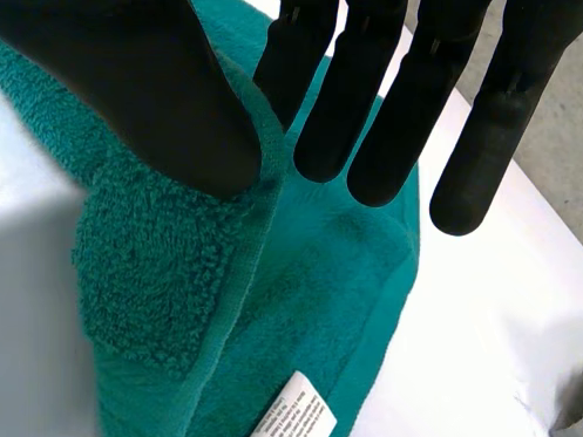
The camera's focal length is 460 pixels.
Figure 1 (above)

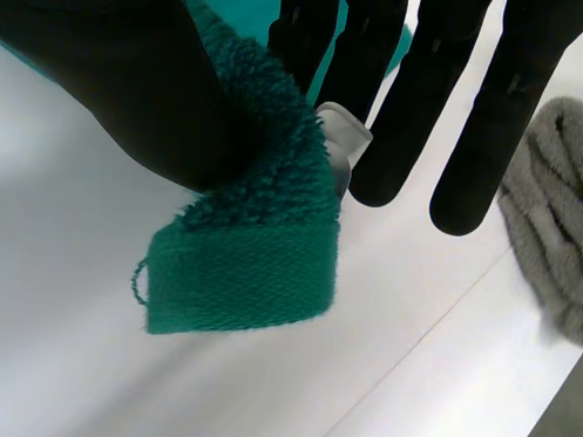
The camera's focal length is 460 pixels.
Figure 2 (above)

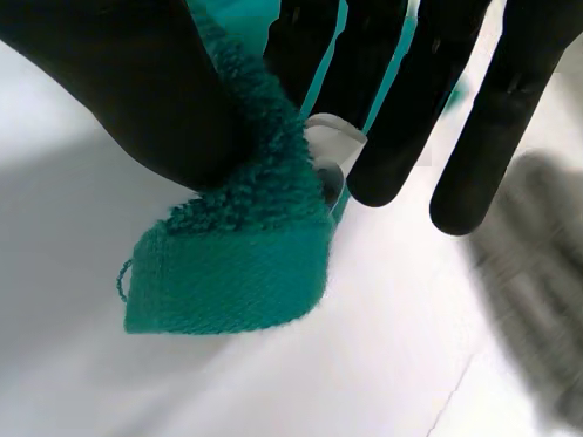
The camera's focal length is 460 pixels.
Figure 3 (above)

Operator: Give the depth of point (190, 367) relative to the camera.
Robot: 18.7 centimeters from the camera.
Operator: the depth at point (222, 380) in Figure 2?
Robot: About 25.0 centimeters from the camera.
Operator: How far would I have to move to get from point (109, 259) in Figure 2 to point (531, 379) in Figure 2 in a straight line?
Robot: They're about 32.9 centimeters apart.
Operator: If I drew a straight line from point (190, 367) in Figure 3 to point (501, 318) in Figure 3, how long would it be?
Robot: About 22.2 centimeters, straight-line.
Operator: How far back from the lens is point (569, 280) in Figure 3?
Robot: 28.6 centimeters from the camera.
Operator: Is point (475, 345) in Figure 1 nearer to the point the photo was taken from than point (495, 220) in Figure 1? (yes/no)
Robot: Yes
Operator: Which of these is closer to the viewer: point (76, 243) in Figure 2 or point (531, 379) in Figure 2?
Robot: Point (76, 243) in Figure 2 is nearer the lens.
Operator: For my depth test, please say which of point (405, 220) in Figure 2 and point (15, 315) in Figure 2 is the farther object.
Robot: Point (405, 220) in Figure 2, by depth.
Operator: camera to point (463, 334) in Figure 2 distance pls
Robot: I'd estimate 33.3 centimeters.
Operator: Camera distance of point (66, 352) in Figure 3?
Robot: 16.4 centimeters.
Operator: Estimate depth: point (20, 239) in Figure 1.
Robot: About 15.2 centimeters.
